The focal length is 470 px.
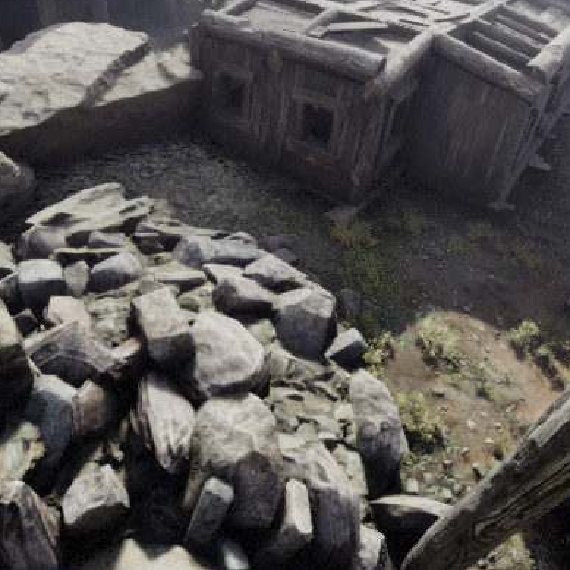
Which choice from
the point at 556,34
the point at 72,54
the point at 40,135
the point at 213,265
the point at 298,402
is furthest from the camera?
the point at 556,34

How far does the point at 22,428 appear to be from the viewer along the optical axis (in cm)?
475

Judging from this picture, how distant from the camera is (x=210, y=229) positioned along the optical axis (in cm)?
900

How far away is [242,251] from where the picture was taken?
25.4 feet

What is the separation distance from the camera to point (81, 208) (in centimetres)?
767

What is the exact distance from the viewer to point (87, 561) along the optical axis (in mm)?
4425

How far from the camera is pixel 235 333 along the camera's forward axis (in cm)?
583

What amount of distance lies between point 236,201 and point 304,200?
4.92 feet

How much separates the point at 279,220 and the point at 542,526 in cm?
633

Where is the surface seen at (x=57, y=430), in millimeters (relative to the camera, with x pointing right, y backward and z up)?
(-2312, -4808, -1445)

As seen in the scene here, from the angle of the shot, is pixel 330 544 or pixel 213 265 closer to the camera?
pixel 330 544

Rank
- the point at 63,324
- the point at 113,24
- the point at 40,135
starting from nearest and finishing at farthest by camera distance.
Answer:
1. the point at 63,324
2. the point at 40,135
3. the point at 113,24

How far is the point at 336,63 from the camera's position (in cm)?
858

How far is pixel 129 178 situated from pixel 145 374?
5.87 m

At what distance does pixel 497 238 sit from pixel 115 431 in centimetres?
839

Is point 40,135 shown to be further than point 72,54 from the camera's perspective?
No

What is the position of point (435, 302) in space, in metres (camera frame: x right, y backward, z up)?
(2.67, -8.62, -0.27)

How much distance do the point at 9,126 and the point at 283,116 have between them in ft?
17.6

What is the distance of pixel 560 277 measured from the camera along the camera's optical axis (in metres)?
9.68

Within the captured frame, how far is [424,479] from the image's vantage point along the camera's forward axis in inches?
243

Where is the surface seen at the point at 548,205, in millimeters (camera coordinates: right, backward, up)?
(6456, -11777, 2008)

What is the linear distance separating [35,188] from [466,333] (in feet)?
27.3

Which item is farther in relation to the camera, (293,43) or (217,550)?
(293,43)
